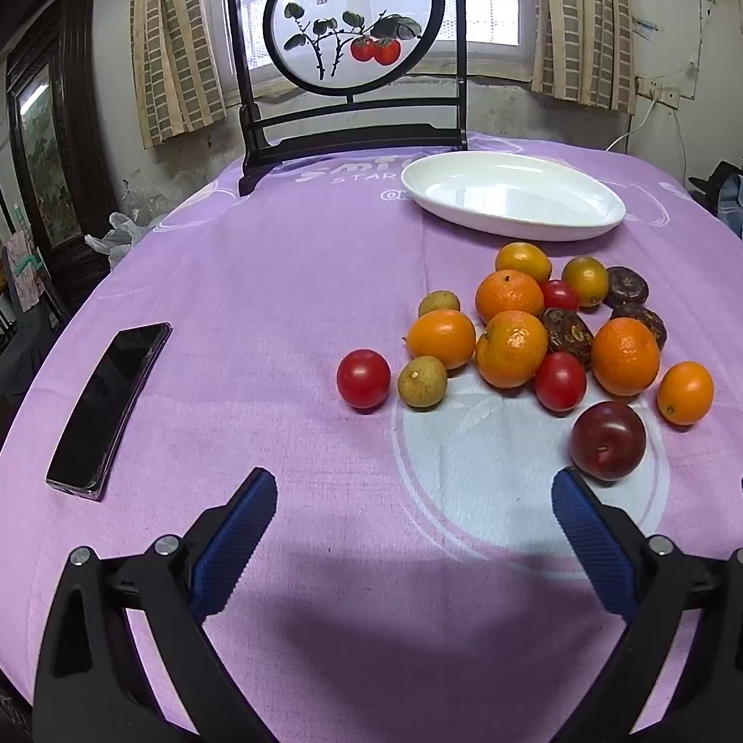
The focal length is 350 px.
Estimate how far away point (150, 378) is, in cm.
21.1
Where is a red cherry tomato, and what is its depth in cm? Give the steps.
Position in the image: (362, 375)
Edge pixels: (363, 349), (363, 408)
Apparent size = 408 − 349 = 59 px
True size ≈ 3.1 cm
Depth = focal length × true size / apparent size = 350 × 3.1 / 59 = 18.4 cm
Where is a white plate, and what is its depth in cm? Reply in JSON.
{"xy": [521, 197], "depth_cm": 37.2}
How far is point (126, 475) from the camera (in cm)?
16.1
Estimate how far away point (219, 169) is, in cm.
99.2
